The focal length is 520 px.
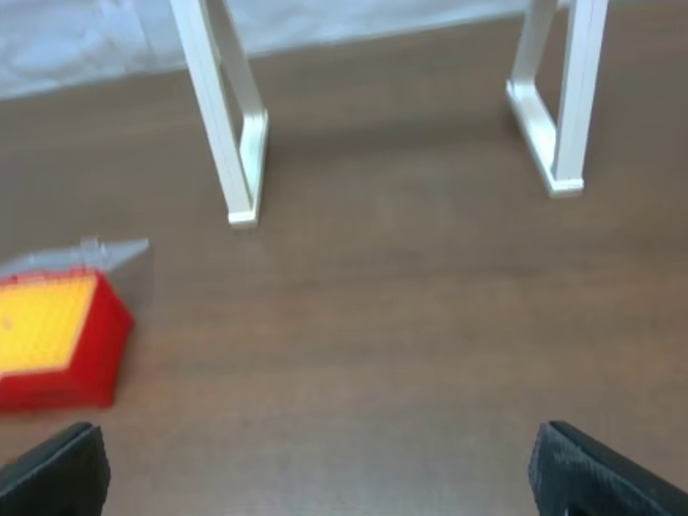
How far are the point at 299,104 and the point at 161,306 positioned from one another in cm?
29.4

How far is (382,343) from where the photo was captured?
1.230 feet

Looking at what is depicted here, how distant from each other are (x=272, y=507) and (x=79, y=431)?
24.8 cm

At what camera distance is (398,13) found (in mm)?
670

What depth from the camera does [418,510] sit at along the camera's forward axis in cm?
29.8

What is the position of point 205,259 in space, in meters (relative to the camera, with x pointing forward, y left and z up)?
(0.449, 0.122, -0.002)

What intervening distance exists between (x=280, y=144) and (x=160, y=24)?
265 millimetres

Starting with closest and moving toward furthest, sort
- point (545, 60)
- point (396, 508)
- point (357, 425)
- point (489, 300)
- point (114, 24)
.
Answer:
point (396, 508)
point (357, 425)
point (489, 300)
point (545, 60)
point (114, 24)

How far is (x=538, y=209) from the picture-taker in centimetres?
44.5

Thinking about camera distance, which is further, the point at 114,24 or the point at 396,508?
the point at 114,24

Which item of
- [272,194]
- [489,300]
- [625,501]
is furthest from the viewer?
[272,194]

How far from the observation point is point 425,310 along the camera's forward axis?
0.389 meters

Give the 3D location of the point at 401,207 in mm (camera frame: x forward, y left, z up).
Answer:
(465, -51, 45)

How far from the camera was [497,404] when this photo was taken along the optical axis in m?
0.335

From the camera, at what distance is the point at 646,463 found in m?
0.303

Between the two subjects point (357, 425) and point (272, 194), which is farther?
point (272, 194)

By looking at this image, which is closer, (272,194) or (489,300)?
(489,300)

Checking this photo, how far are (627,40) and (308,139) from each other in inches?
14.89

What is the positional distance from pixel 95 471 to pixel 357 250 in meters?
0.351

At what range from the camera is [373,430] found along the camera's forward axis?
1.091ft

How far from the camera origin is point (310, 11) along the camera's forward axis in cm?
65.9

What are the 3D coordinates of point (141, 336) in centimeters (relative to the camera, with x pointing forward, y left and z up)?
(40.2, 16.2, -6.3)

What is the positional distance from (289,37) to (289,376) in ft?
1.603
